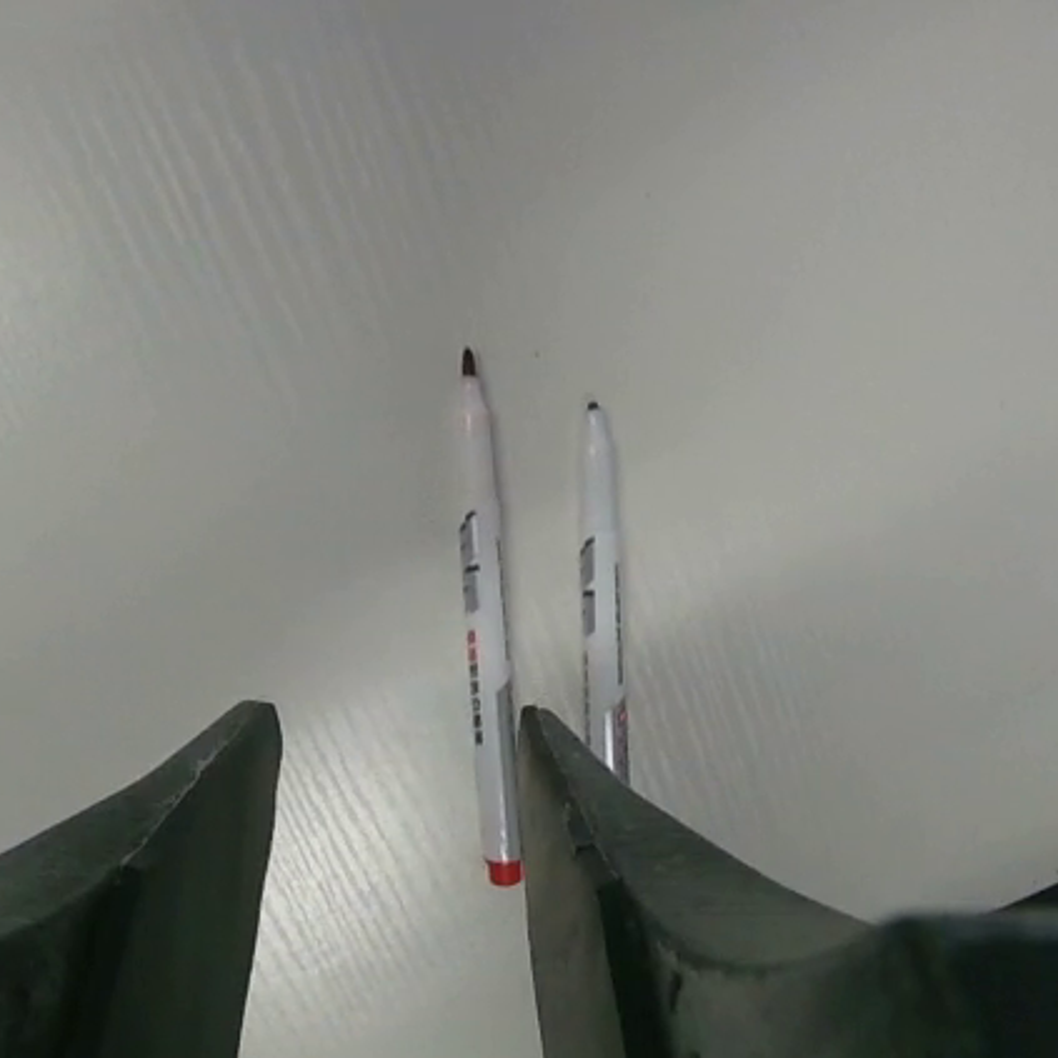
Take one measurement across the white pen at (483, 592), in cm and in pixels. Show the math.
Real size ≈ 13.4 cm
Edge pixels: (468, 351), (503, 885)
Size in the image = √((503 − 468)² + (885 − 351)²) = 535 px
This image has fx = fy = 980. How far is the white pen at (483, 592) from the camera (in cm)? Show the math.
Distance = focal length × real size ÷ size in the image = 980 × 13.4 ÷ 535 = 24.5 cm
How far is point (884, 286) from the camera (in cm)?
24.4
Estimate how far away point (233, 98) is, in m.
0.22
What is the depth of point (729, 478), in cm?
24.7
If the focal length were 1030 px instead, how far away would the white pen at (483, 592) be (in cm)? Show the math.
Distance = focal length × real size ÷ size in the image = 1030 × 13.4 ÷ 535 = 25.8 cm
